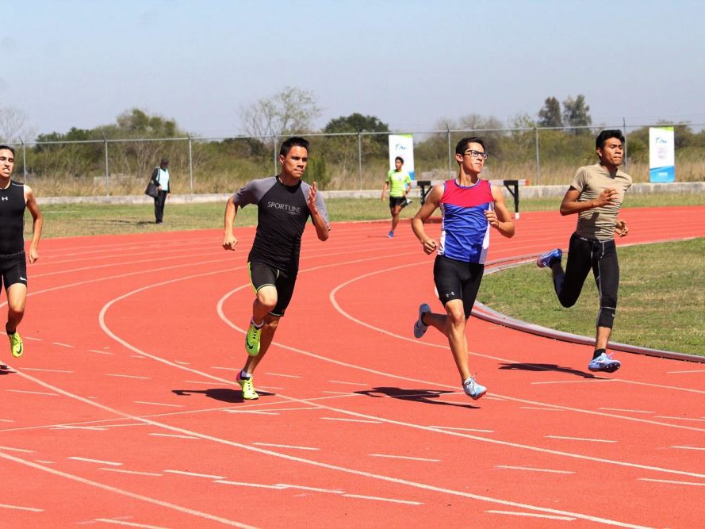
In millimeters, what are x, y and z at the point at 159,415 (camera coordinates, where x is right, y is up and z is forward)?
(-1360, -1065, 8445)

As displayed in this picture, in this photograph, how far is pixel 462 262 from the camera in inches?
356

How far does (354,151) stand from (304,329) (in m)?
34.2

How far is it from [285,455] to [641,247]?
54.4 feet

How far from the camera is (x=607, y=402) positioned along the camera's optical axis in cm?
880

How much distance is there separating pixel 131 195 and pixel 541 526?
134 ft

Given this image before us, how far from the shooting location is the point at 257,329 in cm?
912

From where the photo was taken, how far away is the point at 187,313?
48.5 feet

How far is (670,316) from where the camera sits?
13212 millimetres

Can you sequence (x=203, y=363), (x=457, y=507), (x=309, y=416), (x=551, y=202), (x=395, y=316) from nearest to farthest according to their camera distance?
(x=457, y=507)
(x=309, y=416)
(x=203, y=363)
(x=395, y=316)
(x=551, y=202)

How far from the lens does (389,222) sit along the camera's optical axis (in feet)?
106

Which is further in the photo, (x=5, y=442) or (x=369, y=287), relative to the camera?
(x=369, y=287)

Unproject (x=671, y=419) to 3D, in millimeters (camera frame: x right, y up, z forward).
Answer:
(2156, -1046, 8086)

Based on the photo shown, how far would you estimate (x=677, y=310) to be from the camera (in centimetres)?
1369

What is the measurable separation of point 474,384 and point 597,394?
1106 mm

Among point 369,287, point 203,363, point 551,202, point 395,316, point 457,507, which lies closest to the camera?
point 457,507

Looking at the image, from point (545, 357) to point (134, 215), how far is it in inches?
1044

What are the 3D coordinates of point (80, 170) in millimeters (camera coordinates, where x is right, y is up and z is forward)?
(-10725, 3721, 47401)

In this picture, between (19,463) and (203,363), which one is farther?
(203,363)

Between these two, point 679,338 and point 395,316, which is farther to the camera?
point 395,316

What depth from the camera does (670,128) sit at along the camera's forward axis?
43.6 m

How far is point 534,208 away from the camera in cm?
3719

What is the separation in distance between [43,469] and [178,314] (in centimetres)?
798
